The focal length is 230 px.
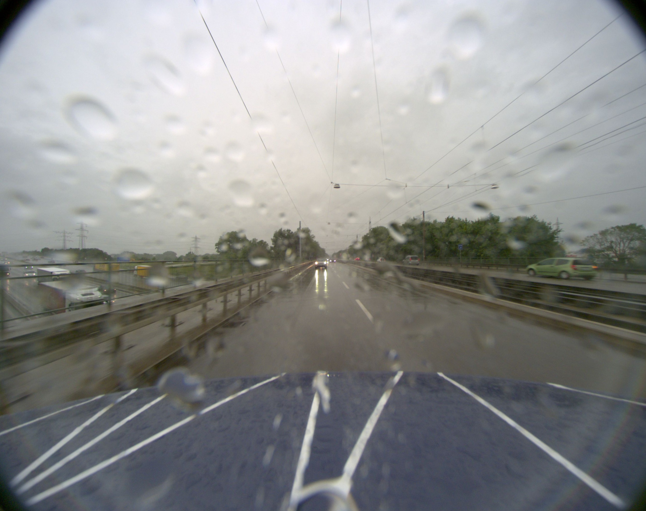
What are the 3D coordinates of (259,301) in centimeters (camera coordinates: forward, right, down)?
(848, -243, 162)

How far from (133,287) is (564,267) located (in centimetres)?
2352

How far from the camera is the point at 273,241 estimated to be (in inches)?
2778

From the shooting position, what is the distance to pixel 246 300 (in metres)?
8.67

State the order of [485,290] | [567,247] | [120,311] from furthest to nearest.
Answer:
[567,247]
[485,290]
[120,311]

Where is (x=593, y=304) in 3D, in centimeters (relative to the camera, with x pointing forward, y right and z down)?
(663, 787, 135)

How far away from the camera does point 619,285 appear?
41.0 ft

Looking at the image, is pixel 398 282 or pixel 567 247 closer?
pixel 398 282

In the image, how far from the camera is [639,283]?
13.2 m

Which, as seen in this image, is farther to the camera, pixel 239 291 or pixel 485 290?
pixel 485 290

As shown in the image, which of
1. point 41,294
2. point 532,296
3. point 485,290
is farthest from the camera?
point 485,290

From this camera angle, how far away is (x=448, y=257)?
46903 millimetres

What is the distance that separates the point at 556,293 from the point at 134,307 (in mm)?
14888

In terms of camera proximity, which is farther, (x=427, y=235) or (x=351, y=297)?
(x=427, y=235)

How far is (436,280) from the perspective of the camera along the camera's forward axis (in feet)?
48.1

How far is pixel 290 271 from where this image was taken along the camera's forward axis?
1947cm

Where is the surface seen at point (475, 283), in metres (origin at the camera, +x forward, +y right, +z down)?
(11.87, 7.90, 1.32)

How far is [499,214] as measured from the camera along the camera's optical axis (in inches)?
1675

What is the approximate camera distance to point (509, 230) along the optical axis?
1574 inches

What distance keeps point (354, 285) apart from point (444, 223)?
48690 millimetres

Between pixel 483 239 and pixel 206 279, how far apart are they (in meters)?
42.2

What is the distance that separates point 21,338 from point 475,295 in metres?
12.4

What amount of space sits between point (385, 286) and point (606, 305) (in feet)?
23.9
